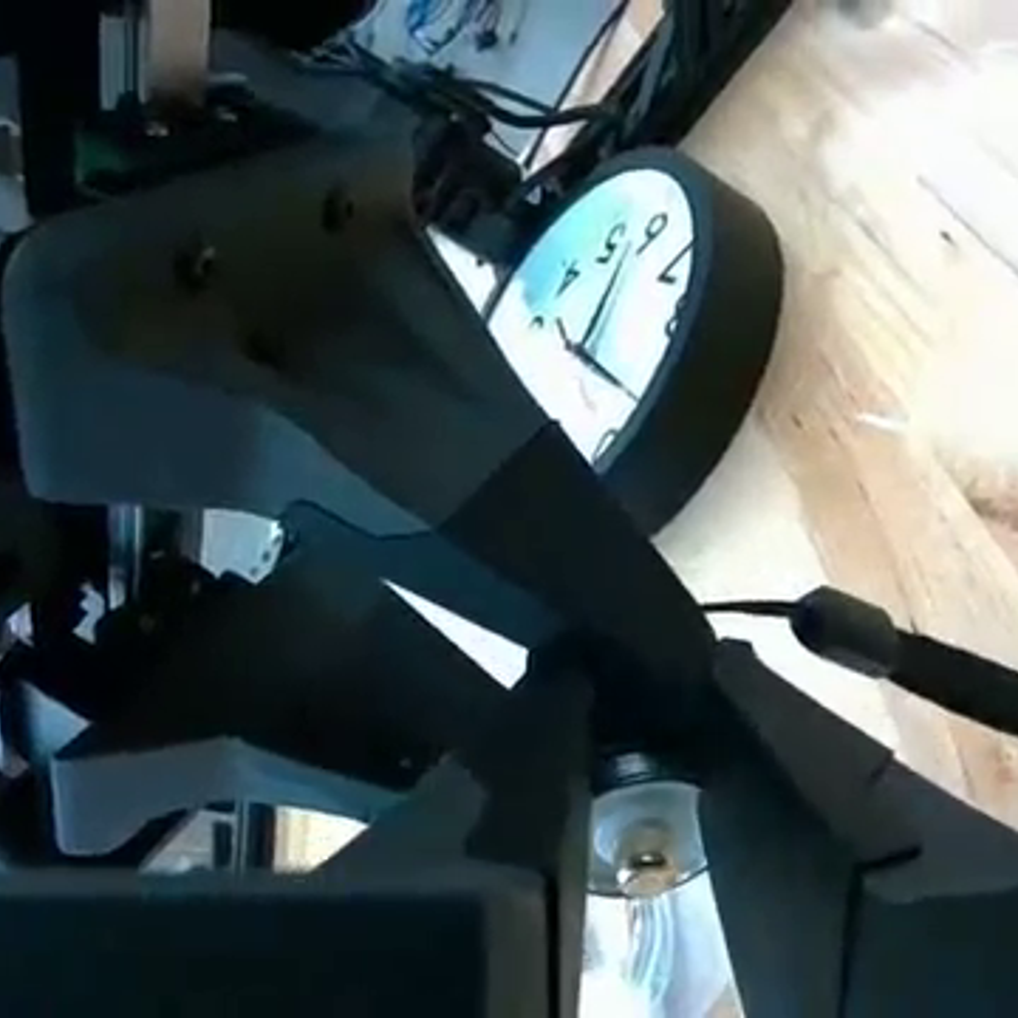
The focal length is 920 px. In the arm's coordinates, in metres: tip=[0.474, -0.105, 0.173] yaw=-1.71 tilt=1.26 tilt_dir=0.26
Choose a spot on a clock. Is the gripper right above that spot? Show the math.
Clock: pixel (634, 312)
Spot straight below the gripper: (641, 678)
Error right in the picture ≈ -0.095 m
Error up in the picture ≈ 0.267 m
Picture right, in the arm's axes = (cos(yaw), sin(yaw)) = (cos(-1.71), sin(-1.71)) = (-0.139, -0.990)
Picture up, in the arm's axes = (-sin(yaw), cos(yaw)) = (0.990, -0.139)
Move = error right × picture right + error up × picture up = -0.095 × (-0.139, -0.990) + 0.267 × (0.990, -0.139) = (0.278, 0.057) m
New position = tip + move = (0.474, -0.105) + (0.278, 0.057) = (0.752, -0.048) m
Length of the move = √(0.278² + 0.057²) = 0.284 m
Lined up (within 0.02 m)? 0.284 ≥ 0.02, so no
